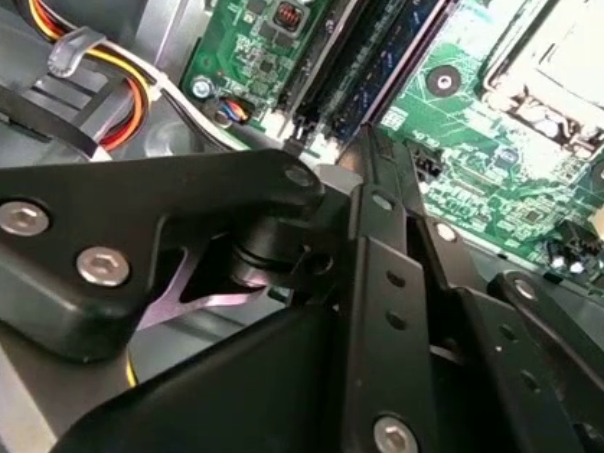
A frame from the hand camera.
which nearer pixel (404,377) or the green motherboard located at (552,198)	pixel (404,377)
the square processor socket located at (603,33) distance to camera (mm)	177
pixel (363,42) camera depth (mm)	182
